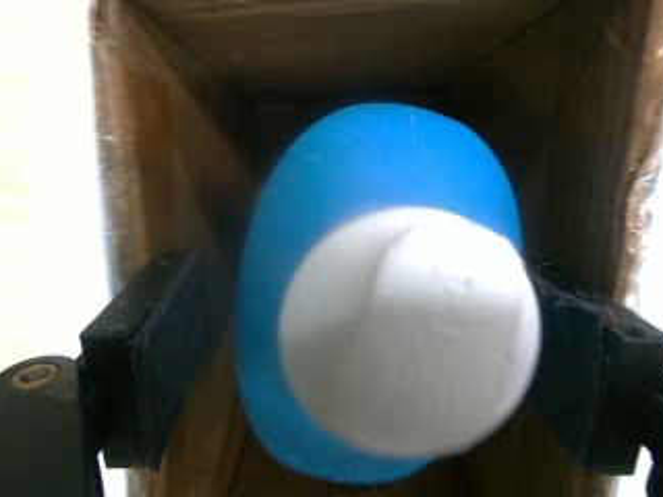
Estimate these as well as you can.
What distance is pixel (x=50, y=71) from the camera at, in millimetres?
244 millimetres
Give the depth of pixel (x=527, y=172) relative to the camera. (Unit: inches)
4.8 inches
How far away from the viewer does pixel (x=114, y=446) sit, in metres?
0.067 metres
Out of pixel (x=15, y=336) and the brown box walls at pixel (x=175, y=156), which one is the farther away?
pixel (x=15, y=336)
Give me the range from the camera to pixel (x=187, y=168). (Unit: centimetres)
11.8 centimetres
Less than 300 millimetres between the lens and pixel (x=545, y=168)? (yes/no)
yes
